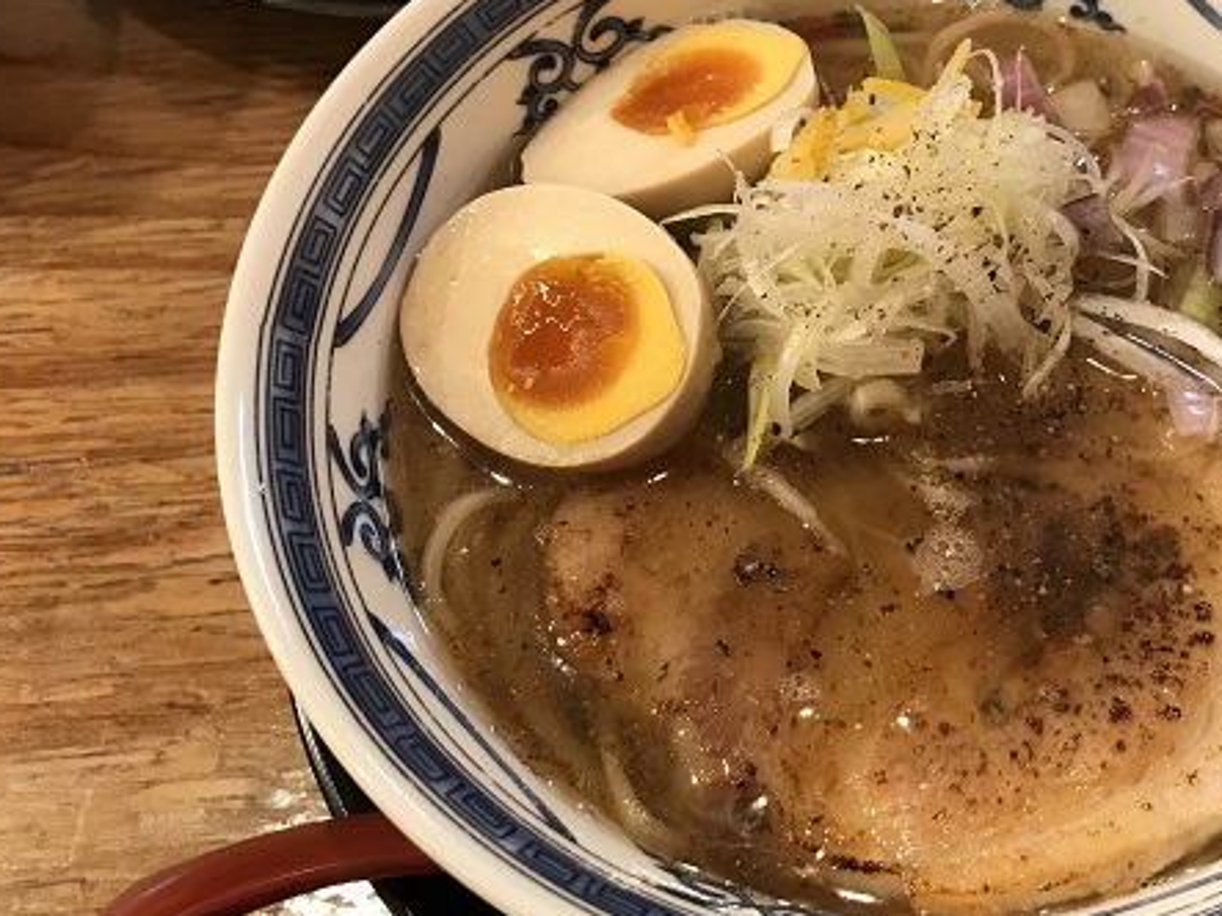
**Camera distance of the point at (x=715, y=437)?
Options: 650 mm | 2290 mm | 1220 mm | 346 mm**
346 mm

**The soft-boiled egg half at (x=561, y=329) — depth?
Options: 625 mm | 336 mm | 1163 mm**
336 mm

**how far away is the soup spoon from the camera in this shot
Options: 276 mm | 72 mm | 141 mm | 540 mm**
276 mm

